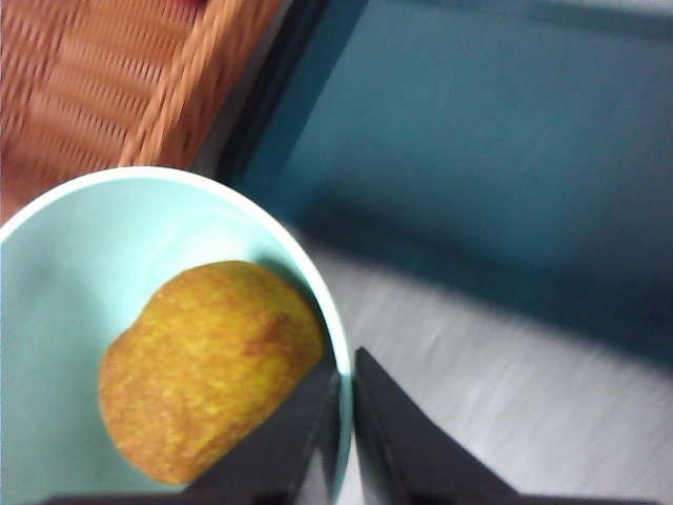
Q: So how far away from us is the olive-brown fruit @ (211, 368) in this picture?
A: ~12.7 cm
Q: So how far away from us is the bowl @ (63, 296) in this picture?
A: ~16.1 cm
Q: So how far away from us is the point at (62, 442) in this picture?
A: ~15.7 cm
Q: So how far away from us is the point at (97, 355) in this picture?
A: ~17.2 cm
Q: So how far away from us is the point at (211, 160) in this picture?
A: ~28.2 cm
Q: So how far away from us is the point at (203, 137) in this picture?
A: ~28.3 cm
